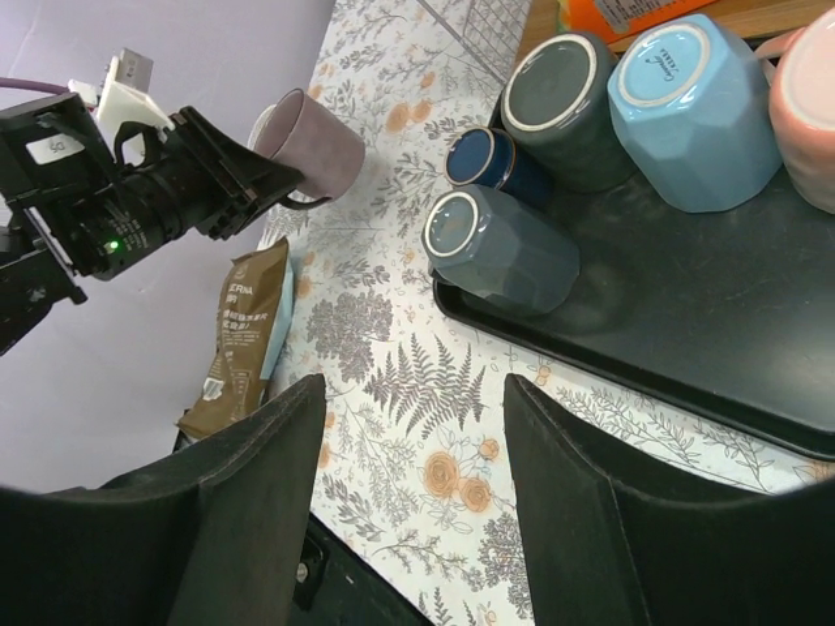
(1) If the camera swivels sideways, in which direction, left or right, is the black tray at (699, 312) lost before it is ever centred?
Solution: left
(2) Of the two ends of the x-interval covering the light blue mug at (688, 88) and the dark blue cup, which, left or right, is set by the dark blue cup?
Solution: left
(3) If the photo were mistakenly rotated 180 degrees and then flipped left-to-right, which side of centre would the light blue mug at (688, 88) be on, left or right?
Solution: right
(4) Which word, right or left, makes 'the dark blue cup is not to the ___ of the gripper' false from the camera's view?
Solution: right
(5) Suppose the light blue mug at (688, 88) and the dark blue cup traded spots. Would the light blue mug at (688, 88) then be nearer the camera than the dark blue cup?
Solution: no
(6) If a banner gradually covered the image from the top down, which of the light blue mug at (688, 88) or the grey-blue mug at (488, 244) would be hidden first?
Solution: the light blue mug
